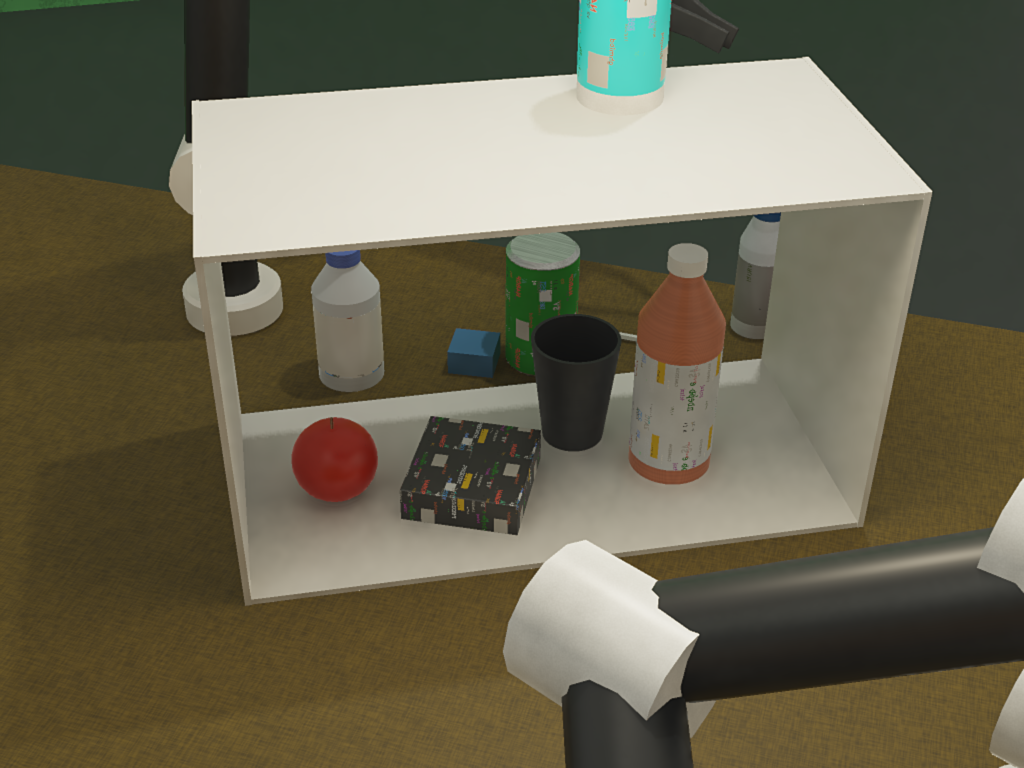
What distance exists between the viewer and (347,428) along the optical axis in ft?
3.62

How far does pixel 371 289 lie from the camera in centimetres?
121.5

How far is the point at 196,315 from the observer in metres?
1.32

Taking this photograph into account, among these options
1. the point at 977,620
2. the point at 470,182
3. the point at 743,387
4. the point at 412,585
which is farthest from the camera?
the point at 743,387

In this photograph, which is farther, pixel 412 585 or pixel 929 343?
pixel 929 343

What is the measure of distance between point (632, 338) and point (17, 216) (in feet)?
2.29

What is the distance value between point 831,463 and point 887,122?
2246 mm

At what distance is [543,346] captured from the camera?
1.17 m

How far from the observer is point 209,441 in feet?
3.93

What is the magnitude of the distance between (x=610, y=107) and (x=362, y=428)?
321 mm

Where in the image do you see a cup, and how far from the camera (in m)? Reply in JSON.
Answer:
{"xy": [574, 384], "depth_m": 1.130}

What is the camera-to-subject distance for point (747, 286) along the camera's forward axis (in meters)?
1.30

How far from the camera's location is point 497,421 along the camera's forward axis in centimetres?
121.5

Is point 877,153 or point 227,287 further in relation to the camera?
point 227,287

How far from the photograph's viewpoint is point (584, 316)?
117.2 cm

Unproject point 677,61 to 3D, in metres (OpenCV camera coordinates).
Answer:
(0.417, -0.812, 3.490)

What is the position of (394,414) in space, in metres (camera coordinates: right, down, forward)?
(-0.104, 0.027, 1.222)

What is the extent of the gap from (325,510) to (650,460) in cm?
26.8
